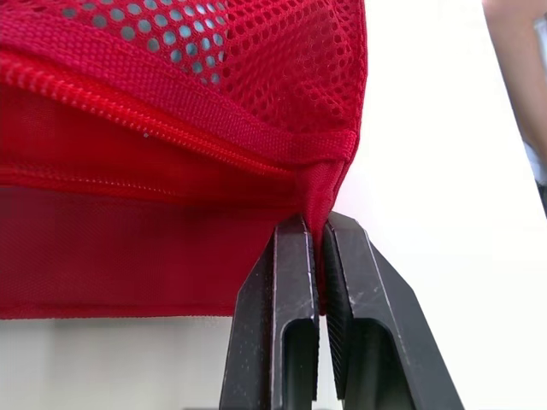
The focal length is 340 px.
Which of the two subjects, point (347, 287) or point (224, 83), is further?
point (224, 83)

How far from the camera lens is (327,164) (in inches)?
3.66

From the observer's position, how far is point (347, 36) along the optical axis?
0.10 m

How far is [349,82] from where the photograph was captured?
101 millimetres

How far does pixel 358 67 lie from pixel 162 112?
61 mm

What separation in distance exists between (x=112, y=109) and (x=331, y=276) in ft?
0.19

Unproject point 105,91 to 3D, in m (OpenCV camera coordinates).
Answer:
(-0.035, -0.023, 0.068)

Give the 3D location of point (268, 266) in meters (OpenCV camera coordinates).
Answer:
(-0.001, 0.013, 0.070)

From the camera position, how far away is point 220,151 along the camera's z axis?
3.58 inches

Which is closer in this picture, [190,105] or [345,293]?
[345,293]

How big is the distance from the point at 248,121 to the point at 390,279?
0.06 m

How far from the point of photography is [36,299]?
105 millimetres

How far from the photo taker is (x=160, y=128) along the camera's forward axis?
78 mm

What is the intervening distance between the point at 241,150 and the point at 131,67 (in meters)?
0.04

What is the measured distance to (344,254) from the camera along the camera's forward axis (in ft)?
0.22

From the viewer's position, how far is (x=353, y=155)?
0.10 m

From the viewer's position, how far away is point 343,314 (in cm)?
6.0

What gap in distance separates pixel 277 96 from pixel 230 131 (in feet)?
0.07

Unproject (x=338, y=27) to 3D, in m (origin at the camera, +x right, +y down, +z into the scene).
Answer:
(0.020, -0.056, 0.104)

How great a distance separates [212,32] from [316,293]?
7.5 cm

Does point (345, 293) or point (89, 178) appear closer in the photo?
point (345, 293)
